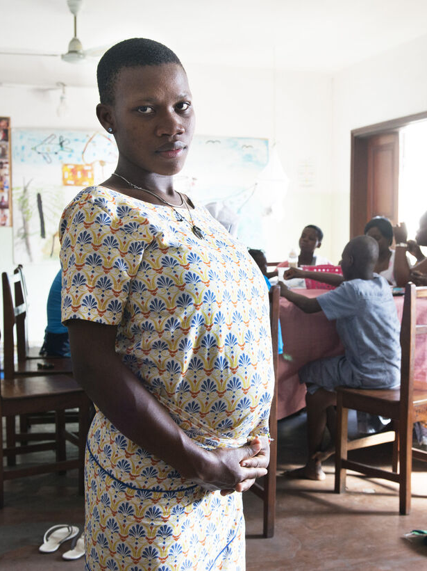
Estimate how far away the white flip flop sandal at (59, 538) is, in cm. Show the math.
Edge pixels: (39, 552), (74, 525)
Physical span ≈ 15.5 cm
Apparent span = √((74 - 39)² + (552 - 525)²) = 44 px
Focal length ≈ 670 px
Distance from the camera = focal length × physical span / apparent span = 670 × 15.5 / 44 = 236.0 cm
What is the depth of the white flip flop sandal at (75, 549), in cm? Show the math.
Edge pixels: (84, 536), (62, 558)
Physical span ≈ 10.3 cm
Apparent span = √((84 - 62)² + (558 - 536)²) = 31 px
Distance from the camera = focal length × physical span / apparent span = 670 × 10.3 / 31 = 222.6 cm
